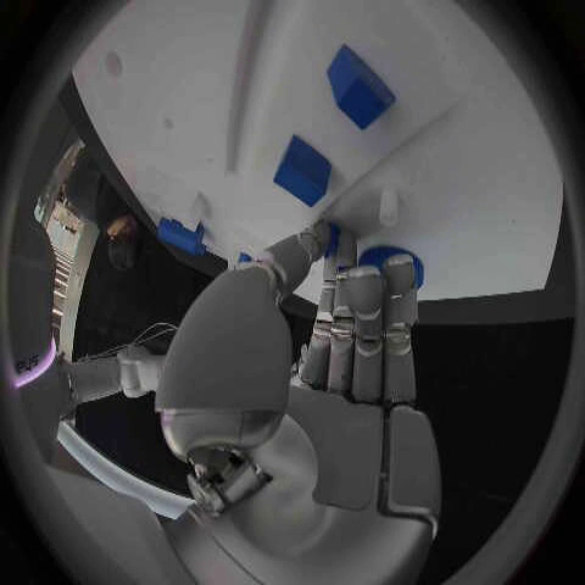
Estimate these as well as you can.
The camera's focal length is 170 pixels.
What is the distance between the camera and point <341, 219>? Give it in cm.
10.5
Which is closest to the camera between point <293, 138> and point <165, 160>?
point <293, 138>
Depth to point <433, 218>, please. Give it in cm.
7.0
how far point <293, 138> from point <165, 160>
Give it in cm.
10.4
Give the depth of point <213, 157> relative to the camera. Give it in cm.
8.2
